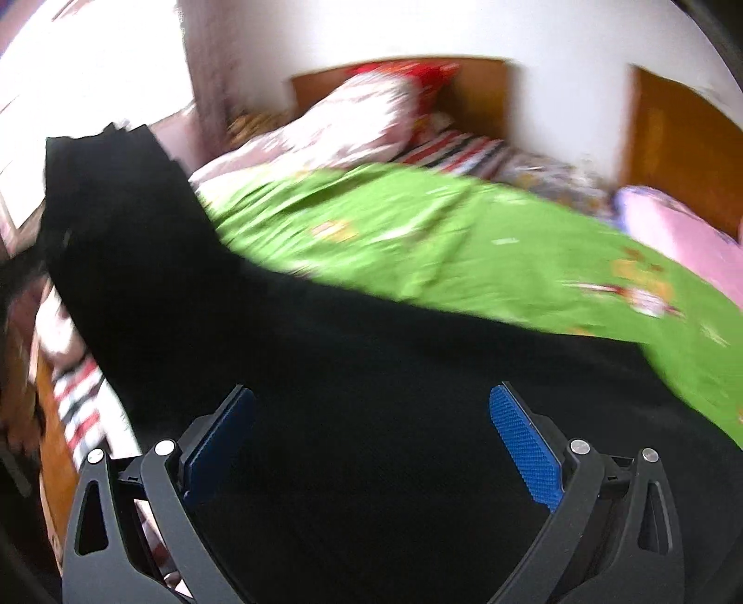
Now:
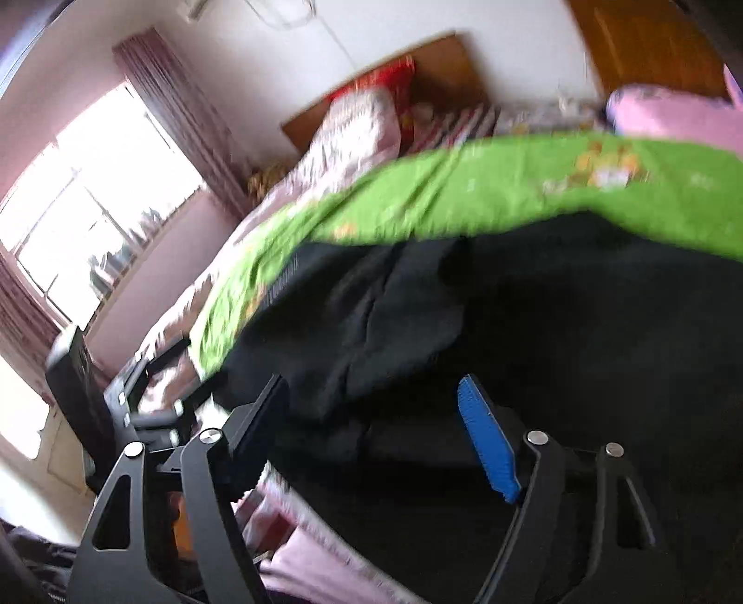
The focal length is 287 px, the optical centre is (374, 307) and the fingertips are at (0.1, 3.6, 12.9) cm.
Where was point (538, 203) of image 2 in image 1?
[578, 303]
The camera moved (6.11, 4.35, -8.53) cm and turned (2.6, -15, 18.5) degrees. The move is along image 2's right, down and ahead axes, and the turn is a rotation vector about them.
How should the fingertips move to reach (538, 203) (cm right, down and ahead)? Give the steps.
Match in image 1: (578, 303)
Lens distortion: too large to triangulate
Depth by eye ≈ 25.3 cm
Right of the camera ≈ 17.4 cm
Down from the camera ≈ -11.1 cm
From the fingertips = (right, down, depth) - fingertips = (17.4, -11.1, 25.3) - (0.1, 3.6, 12.9) = (17.3, -14.7, 12.4) cm
Would closing now pinch that exact spot? no
